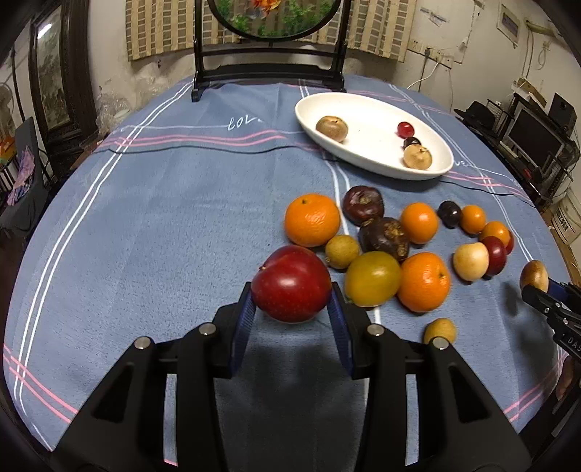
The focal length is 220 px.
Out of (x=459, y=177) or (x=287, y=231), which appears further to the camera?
(x=459, y=177)

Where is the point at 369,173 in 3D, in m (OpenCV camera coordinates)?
(0.097, -0.071, 0.257)

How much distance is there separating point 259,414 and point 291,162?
0.24m

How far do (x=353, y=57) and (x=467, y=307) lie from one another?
123.1cm

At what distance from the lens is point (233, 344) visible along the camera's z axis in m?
0.07

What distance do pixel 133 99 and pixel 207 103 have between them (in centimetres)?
111.3

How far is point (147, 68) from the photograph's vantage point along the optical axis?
0.82 m

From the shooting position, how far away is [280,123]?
12.61 inches

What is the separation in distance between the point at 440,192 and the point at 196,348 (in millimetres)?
313

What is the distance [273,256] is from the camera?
0.11 metres

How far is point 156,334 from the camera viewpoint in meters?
0.12

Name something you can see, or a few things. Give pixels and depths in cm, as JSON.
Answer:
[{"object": "table", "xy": [145, 236], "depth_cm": 17.5}, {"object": "red apple", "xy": [291, 283], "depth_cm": 9.6}]

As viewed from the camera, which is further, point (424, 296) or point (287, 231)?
point (287, 231)

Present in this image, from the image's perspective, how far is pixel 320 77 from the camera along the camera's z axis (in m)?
0.46

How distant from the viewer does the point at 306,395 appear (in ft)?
0.36

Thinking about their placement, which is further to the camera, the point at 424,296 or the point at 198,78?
the point at 198,78

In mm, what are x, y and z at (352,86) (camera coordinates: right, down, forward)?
(171, -397, 508)

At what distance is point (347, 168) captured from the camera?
0.844ft
